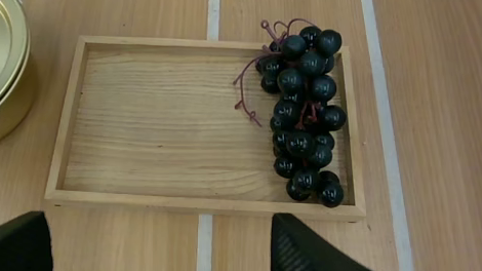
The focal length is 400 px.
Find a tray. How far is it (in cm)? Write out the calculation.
Location: (152, 128)
Edges: (205, 213), (212, 42)
Size in the image = √((212 − 205)² + (213 − 42)²) = 171 px
Actual size ≈ 15.9 cm
Depth = focal length × actual size / size in the image = 400 × 15.9 / 171 = 37.2 cm
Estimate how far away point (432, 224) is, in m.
0.335
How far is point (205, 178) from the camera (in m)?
0.346
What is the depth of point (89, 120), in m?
0.368
